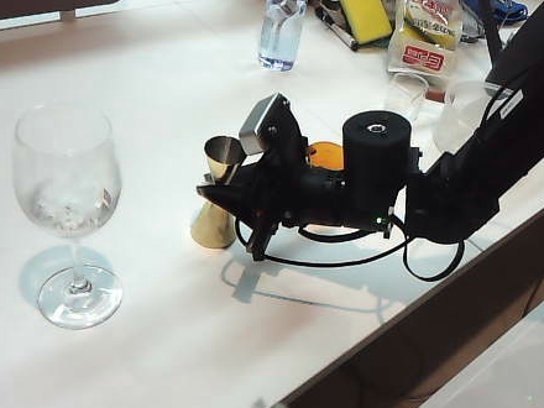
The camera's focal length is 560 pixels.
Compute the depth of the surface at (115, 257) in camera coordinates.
Roughly 61 cm
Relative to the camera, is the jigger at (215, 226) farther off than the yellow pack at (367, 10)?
No
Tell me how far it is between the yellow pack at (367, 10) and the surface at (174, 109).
Roughly 44 cm
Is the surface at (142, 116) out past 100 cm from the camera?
No
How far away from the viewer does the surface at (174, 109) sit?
Roughly 81 cm
